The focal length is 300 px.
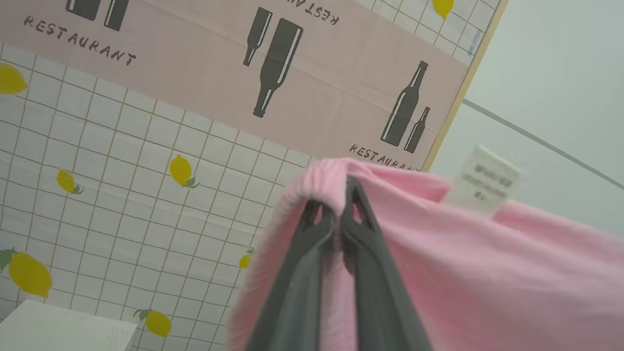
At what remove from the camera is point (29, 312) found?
0.568 meters

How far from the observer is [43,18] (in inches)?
17.92

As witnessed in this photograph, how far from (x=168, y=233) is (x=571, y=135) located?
3.707 ft

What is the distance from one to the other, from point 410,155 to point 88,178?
63.3cm

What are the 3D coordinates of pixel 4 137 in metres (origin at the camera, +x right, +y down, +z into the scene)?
(-0.525, -0.064, 0.496)

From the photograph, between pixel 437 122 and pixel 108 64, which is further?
pixel 437 122

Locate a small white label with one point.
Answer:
(483, 182)

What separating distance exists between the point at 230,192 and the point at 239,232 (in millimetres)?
90

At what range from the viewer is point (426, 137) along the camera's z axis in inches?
24.99

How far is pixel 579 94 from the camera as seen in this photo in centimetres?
79.5

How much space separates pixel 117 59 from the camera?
49.2 centimetres

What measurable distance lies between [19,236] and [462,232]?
746mm

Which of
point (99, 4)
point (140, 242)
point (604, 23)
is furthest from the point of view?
point (604, 23)

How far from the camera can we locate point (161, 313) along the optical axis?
0.641m

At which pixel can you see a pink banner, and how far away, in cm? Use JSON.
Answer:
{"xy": [181, 37], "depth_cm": 49.8}

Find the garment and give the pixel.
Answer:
[544, 274]

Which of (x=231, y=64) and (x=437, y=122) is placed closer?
(x=231, y=64)

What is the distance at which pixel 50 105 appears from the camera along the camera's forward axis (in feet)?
1.621

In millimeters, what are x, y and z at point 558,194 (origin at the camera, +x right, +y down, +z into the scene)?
(804, 63, 903)

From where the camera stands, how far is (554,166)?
2.846 feet
